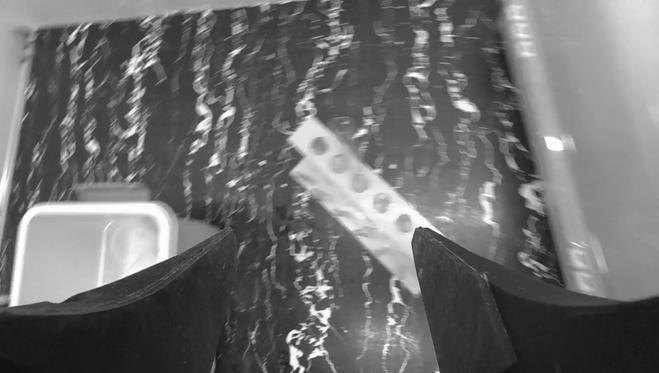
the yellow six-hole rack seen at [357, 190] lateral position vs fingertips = right 3.9 cm
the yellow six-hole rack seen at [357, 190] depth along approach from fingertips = 15.4 cm
